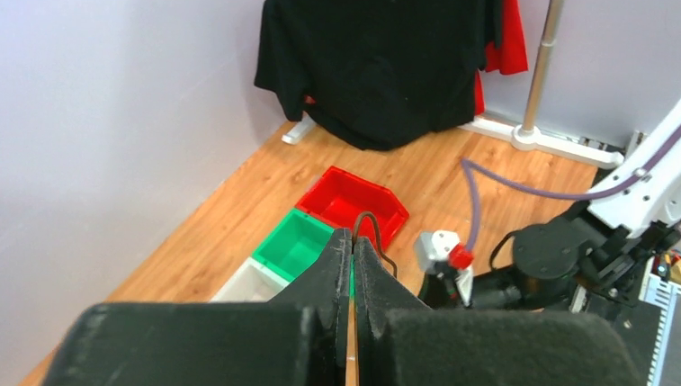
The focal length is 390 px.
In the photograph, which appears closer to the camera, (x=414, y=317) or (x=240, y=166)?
(x=414, y=317)

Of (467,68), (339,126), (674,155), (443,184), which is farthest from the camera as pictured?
(339,126)

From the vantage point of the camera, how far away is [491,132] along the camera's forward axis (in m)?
0.86

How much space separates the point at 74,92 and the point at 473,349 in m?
0.72

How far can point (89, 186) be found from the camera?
26.45 inches

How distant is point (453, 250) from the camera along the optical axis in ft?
1.26

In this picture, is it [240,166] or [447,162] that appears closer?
[447,162]

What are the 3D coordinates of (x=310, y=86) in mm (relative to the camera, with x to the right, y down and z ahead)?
(-61, -221, 810)

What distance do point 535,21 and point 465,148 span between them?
288mm

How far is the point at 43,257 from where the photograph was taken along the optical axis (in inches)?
25.71

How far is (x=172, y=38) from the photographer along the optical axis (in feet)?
2.27

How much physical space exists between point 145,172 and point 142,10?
28.5 centimetres

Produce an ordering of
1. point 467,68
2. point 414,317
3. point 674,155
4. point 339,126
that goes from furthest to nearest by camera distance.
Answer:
point 339,126
point 467,68
point 674,155
point 414,317

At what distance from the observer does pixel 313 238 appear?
754 mm

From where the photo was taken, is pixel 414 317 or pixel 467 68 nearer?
pixel 414 317

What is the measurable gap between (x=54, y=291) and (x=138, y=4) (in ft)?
1.67

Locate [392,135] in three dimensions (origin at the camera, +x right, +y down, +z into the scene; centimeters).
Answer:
(11.6, -12.7, 85.5)

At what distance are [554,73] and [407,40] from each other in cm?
33.7

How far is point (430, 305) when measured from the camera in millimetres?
454

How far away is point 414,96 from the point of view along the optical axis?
830 millimetres

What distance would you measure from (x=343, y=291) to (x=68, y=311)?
0.83 m

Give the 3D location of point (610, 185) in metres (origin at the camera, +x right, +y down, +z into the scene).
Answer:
(0.282, -0.007, 0.393)

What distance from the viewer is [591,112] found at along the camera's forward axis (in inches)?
32.68
